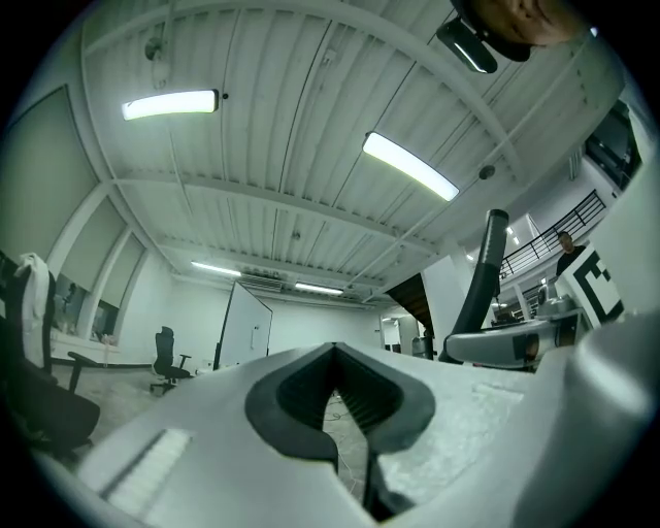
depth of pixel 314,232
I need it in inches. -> 95.9
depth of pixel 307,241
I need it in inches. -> 104.3
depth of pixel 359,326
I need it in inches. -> 183.9
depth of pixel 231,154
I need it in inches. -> 50.9
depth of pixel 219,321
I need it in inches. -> 127.6
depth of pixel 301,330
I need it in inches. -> 157.5
